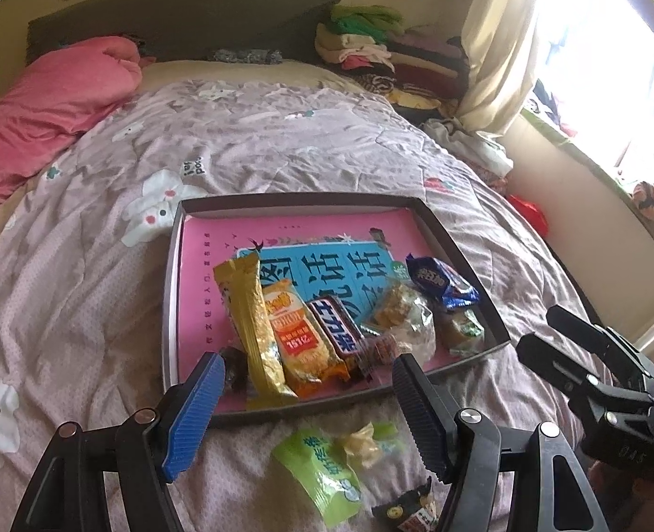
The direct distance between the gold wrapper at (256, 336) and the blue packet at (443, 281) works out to 17 cm.
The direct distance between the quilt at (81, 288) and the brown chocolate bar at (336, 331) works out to 25 cm.
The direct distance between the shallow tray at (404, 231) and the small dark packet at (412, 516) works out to 31 cm.
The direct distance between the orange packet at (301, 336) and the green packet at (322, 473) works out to 10 cm.
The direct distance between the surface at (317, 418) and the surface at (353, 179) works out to 36 cm.
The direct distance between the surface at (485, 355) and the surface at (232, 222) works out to 29 cm.
